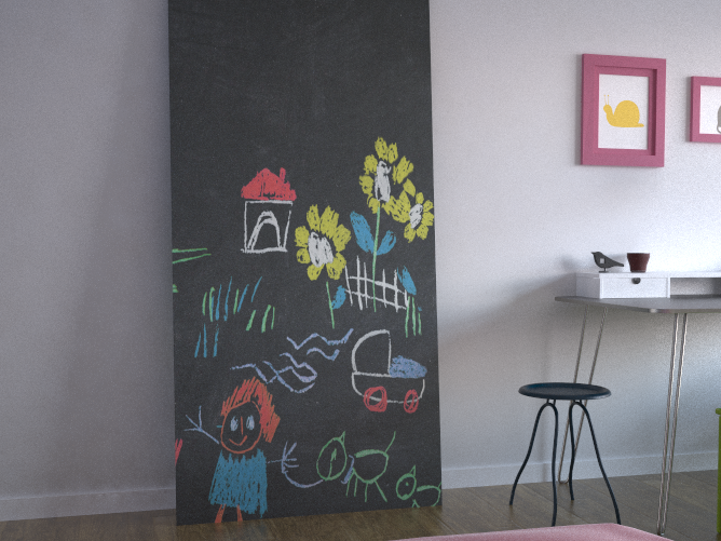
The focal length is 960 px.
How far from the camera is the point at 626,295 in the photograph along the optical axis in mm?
3682

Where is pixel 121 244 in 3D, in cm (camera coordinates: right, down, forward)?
(-84, -9, 341)

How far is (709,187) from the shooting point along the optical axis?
3.99 metres

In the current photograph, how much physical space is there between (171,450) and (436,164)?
4.79 feet

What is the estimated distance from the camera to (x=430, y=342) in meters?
3.52

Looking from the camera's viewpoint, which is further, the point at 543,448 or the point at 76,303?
the point at 543,448

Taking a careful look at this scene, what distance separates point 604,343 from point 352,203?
4.05 ft

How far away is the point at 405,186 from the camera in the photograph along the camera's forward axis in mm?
3543

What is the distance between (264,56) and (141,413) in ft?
4.42

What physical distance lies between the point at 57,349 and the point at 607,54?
7.88ft

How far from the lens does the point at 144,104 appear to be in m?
3.42

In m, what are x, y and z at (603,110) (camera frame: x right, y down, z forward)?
(0.98, -0.65, 3.85)

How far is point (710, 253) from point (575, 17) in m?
1.14

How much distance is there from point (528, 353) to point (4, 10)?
2285mm

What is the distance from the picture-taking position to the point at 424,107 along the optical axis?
11.8 ft

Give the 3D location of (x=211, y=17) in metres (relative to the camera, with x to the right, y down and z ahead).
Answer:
(-0.52, -0.89, 3.41)

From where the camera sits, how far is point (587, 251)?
3.86 meters

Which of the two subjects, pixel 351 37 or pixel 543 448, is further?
pixel 543 448

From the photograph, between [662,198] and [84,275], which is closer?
[84,275]

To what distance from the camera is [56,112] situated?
3.35 metres

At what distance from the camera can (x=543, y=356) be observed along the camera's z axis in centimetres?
382
